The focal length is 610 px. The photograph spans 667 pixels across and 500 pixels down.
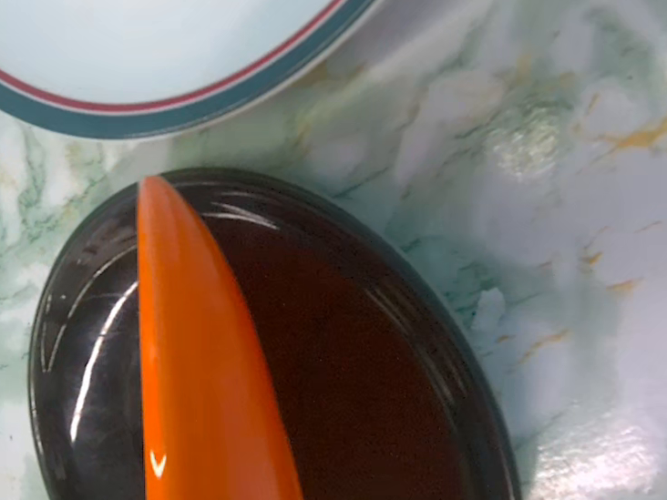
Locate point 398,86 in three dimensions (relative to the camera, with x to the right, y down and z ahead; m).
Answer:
(0.015, -0.036, 0.149)

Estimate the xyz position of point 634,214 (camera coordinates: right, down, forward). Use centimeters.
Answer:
(6.3, -0.7, 13.6)

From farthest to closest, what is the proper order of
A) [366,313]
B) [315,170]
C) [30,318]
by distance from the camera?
[30,318] > [315,170] > [366,313]

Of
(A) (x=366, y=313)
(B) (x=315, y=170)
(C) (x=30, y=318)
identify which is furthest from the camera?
(C) (x=30, y=318)

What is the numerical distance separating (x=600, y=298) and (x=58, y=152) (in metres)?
0.162

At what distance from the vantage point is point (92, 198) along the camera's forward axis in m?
0.191

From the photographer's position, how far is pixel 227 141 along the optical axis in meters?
0.169

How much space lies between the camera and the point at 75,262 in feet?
0.527

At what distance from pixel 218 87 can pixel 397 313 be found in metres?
0.056

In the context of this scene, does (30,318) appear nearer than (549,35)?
No

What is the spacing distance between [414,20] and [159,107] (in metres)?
0.062

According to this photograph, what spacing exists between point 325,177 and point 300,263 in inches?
1.26

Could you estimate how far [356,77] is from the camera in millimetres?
152

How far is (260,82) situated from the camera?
0.115m

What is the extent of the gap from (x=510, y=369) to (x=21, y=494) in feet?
0.656

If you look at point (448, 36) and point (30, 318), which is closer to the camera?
point (448, 36)

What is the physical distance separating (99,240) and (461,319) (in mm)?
94

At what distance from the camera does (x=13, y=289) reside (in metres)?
0.213

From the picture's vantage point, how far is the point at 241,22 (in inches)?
4.76

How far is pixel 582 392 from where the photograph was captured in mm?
147

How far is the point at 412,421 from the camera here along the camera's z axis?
0.436 feet

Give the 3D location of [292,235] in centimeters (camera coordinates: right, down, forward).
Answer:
(-0.9, -0.3, 13.4)
